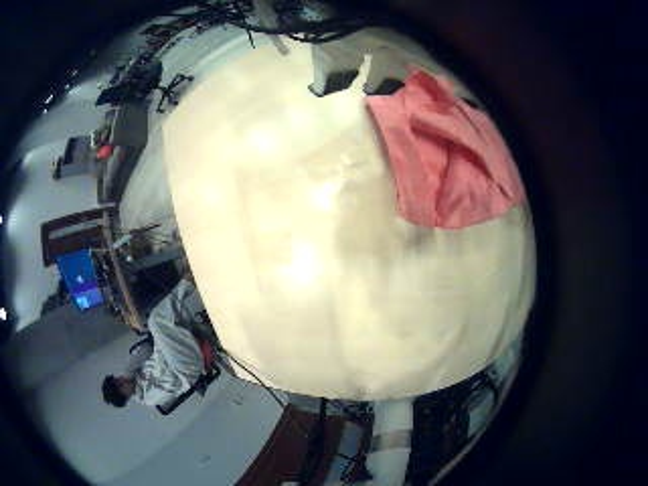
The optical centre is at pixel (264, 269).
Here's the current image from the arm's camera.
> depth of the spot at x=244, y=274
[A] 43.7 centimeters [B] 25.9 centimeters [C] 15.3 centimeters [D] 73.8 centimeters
[B]
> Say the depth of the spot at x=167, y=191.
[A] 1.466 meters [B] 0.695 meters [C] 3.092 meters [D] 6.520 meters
[A]
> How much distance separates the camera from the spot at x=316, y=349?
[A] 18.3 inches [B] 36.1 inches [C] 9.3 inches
[C]
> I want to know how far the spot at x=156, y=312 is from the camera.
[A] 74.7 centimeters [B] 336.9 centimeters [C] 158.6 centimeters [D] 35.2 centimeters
[A]
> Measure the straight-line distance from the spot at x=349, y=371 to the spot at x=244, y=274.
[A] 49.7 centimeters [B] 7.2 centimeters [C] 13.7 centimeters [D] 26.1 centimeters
[D]
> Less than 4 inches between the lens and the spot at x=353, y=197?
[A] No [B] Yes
[A]
